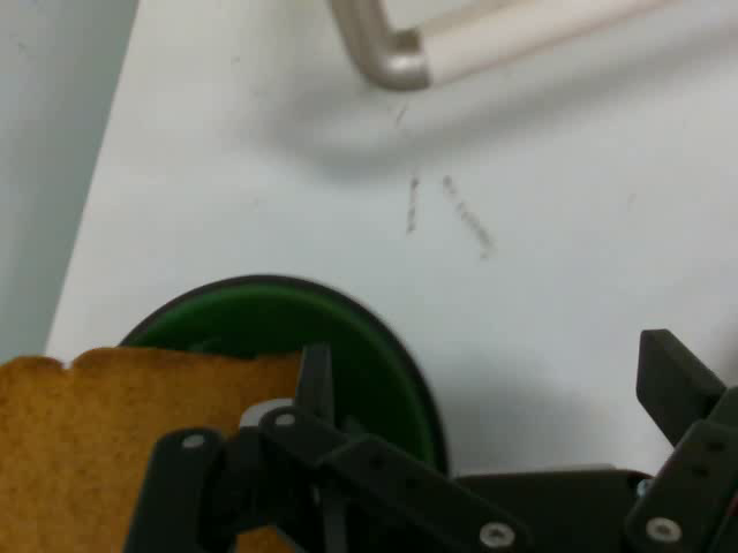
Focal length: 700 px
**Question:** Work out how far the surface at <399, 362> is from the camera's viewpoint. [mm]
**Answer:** 223

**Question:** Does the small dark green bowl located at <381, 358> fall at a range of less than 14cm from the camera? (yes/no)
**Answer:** No

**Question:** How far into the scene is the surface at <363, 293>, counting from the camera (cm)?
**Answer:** 26.9

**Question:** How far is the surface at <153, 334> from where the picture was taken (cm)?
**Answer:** 24.3

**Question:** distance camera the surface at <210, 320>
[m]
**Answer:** 0.238

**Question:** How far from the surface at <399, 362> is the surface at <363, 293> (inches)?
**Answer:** 2.0

